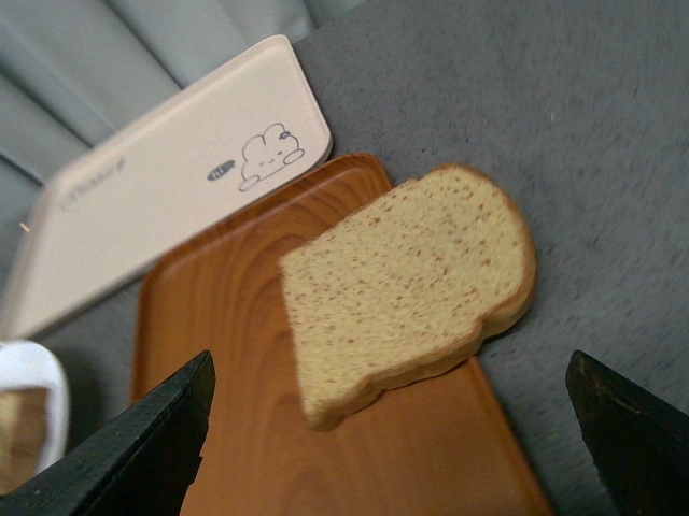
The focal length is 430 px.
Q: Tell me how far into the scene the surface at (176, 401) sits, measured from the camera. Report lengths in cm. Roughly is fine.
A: 8 cm
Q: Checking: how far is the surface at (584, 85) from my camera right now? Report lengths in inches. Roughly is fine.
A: 11 in
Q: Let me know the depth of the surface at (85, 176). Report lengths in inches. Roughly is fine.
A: 22 in
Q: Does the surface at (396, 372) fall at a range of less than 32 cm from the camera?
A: yes
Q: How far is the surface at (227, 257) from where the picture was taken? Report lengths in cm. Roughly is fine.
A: 35 cm
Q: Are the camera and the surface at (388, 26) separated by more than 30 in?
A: no
